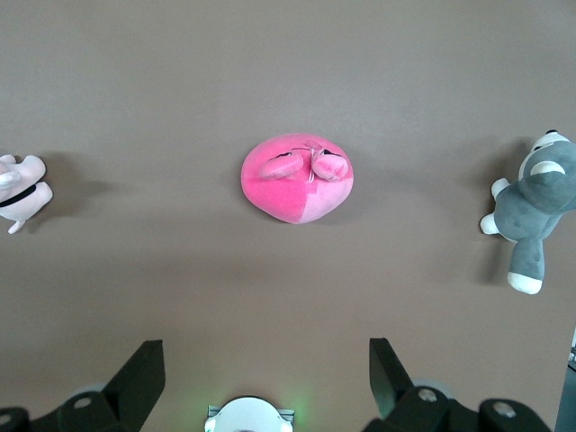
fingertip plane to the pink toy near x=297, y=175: 36.5cm
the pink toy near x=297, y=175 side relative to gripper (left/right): Right
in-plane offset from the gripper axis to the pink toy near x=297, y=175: Right: 2.5cm, up: 8.1cm
